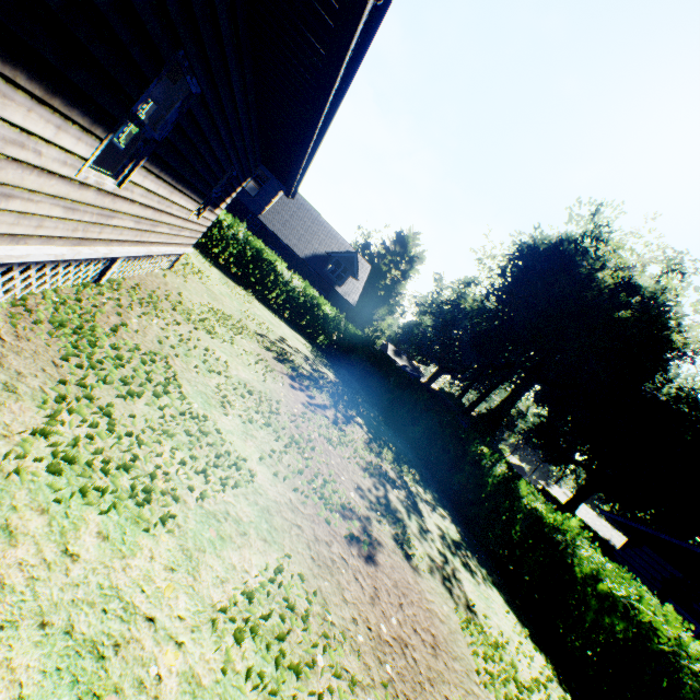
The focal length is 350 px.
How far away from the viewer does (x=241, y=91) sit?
17.4ft

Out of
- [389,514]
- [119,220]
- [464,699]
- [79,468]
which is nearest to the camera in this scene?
[79,468]

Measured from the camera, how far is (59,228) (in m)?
3.81

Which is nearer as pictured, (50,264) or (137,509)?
(137,509)

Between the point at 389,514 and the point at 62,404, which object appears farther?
the point at 389,514

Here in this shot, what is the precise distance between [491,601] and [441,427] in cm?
799

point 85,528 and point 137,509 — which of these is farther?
point 137,509

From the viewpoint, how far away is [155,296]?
7617 mm

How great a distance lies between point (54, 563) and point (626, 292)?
4750 centimetres

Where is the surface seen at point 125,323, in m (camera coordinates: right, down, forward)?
(-3.59, -0.43, 5.59)

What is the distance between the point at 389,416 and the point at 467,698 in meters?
13.9

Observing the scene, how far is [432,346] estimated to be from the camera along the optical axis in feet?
249

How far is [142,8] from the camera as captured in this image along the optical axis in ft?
8.52

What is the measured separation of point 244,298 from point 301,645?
14.0 metres

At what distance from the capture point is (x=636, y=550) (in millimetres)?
13820

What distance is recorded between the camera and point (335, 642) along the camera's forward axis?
3592 millimetres

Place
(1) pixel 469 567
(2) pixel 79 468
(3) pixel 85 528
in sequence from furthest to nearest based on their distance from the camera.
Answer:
(1) pixel 469 567, (2) pixel 79 468, (3) pixel 85 528

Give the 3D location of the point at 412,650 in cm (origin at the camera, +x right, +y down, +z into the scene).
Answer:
(77, 368, 429)

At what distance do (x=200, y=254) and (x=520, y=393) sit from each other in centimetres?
4368

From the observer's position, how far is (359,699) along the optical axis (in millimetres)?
3271

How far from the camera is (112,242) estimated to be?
210 inches

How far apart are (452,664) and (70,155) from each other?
711 cm

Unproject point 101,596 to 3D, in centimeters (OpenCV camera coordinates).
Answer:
(-171, 169, 240)
